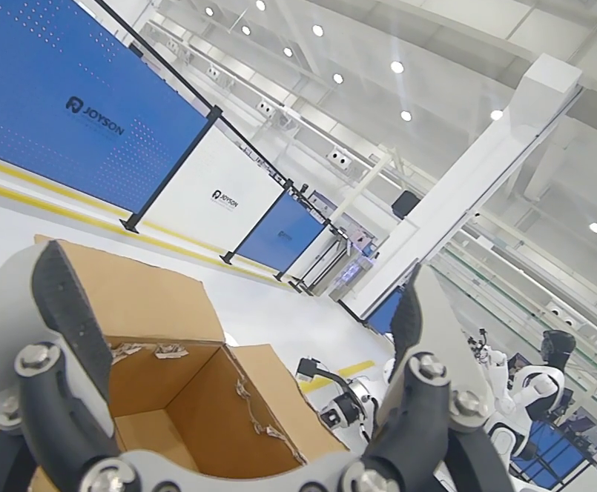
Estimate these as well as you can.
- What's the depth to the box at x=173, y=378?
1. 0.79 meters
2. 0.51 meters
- 2. 0.51 meters
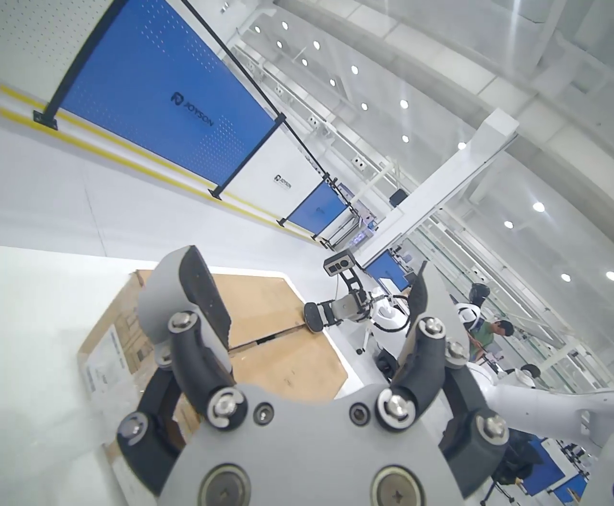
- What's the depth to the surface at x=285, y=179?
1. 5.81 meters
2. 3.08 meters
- 2. 3.08 meters
